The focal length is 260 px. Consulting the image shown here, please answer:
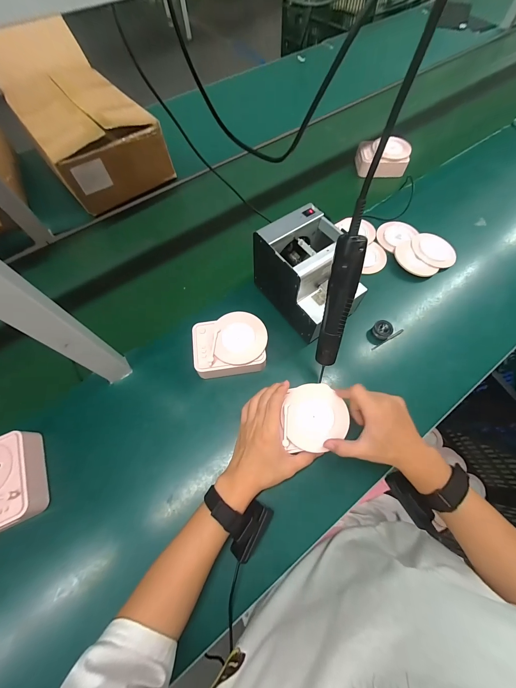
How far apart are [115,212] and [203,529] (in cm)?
74.8

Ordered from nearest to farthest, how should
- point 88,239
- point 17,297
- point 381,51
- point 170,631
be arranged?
point 17,297 < point 170,631 < point 88,239 < point 381,51

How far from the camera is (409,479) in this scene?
0.36 m

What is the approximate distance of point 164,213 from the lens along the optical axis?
74.8 cm

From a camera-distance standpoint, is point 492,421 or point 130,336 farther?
point 492,421

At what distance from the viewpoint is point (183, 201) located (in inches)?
30.13

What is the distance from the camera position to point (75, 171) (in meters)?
0.55

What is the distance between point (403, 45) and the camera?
1.16m

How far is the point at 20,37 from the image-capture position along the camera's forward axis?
62.6 centimetres

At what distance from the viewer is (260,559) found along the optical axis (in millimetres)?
377

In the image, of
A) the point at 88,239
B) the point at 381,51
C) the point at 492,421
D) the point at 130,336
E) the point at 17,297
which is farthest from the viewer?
the point at 381,51

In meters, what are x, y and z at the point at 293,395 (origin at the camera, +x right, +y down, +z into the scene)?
(0.057, 0.083, 0.415)

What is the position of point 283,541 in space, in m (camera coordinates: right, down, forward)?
(0.039, 0.298, 0.390)

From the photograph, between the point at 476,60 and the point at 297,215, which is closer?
the point at 297,215

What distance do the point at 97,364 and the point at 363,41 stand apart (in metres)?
1.75

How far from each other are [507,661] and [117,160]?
891 mm

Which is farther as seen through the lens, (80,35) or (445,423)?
(445,423)

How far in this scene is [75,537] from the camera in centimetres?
68.0

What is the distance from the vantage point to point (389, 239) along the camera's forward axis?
595 mm

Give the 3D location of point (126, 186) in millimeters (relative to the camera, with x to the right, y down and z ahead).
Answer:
(-329, -395, 646)

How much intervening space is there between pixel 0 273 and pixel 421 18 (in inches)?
70.57

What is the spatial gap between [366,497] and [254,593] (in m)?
0.27

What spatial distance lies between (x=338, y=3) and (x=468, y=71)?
2.023ft
